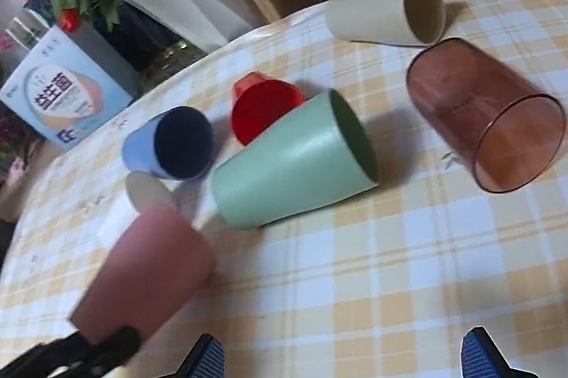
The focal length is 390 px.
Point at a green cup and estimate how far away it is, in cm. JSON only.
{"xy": [315, 159], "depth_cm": 22.2}
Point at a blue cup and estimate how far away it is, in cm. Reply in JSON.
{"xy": [173, 145], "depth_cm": 33.0}
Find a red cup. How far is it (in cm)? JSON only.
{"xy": [263, 100], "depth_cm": 29.8}
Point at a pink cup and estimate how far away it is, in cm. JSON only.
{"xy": [152, 272], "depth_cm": 22.6}
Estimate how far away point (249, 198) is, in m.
0.250
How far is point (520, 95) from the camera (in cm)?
17.0
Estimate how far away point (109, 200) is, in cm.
42.5
